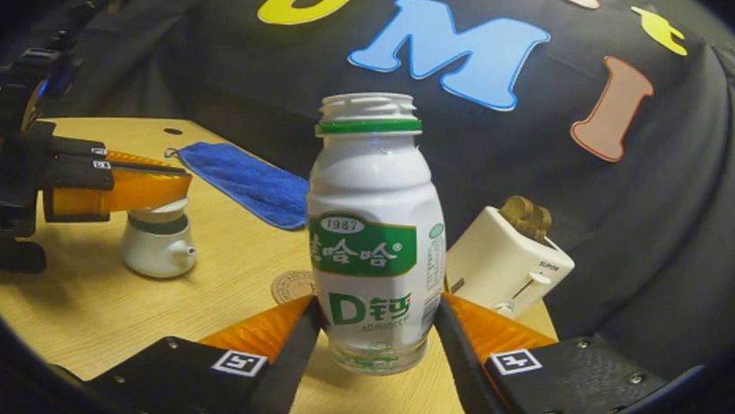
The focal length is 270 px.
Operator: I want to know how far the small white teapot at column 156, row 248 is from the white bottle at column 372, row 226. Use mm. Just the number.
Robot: 206
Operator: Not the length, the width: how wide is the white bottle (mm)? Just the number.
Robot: 56
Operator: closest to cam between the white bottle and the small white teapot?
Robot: white bottle
